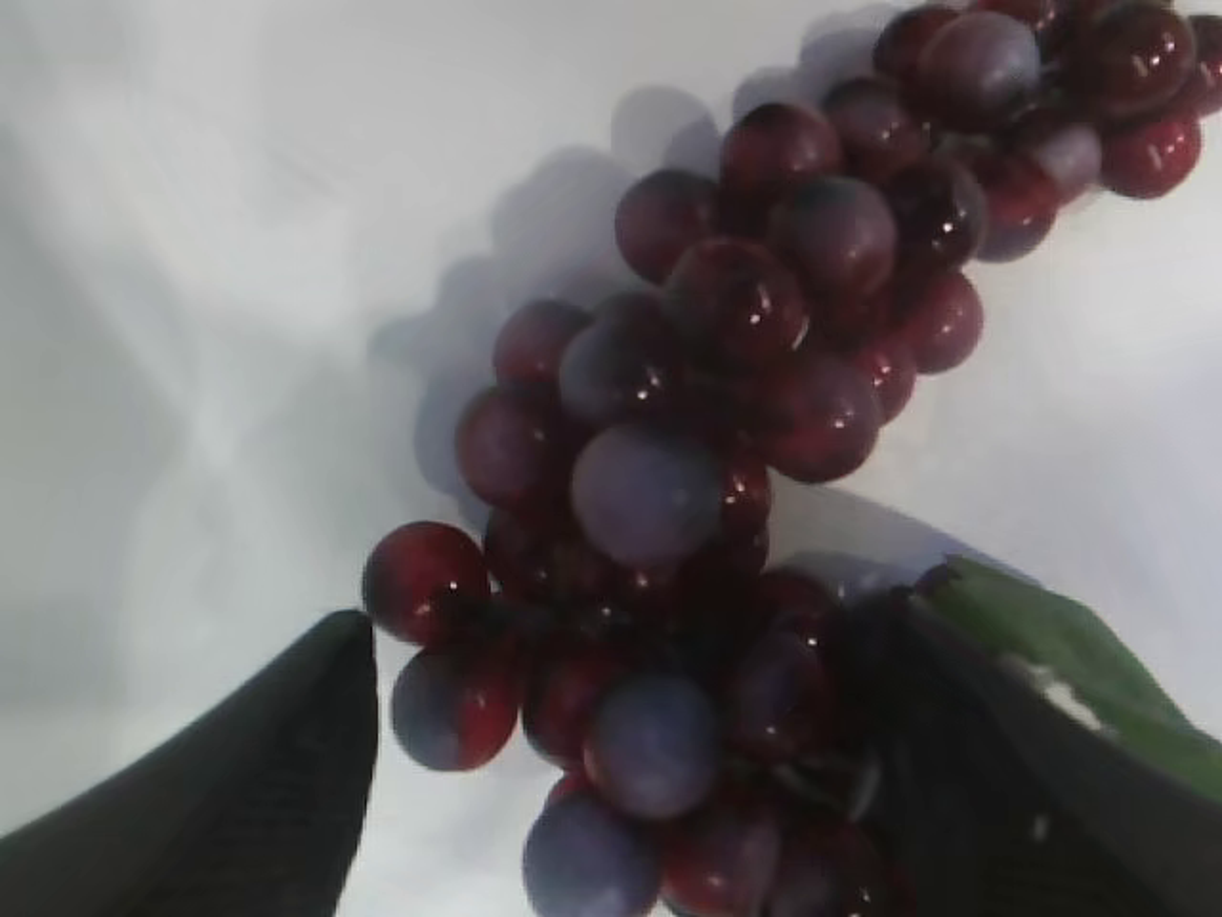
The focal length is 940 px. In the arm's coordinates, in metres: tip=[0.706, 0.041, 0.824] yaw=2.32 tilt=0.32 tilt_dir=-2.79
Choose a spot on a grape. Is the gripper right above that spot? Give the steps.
Grape: pixel (655, 736)
Where the gripper would land: (629, 674)
Gap right in the picture ≈ 0.002 m
Gap up in the picture ≈ -0.006 m
Picture right, in the arm's axes = (cos(yaw), sin(yaw)) = (cos(2.32), sin(2.32)) = (-0.681, 0.732)
Picture up, in the arm's axes = (-sin(yaw), cos(yaw)) = (-0.732, -0.681)
Move = gap right · picture right + gap up · picture up = 0.002 · (-0.681, 0.732) + (-0.006) · (-0.732, -0.681) = (0.003, 0.006) m
Goal = tip + move = (0.706, 0.041) + (0.003, 0.006) = (0.709, 0.047) m
Distance to move = √(0.003² + 0.006²) = 0.007 m
Lined up (within 0.02 m)? 0.007 < 0.02, so yes
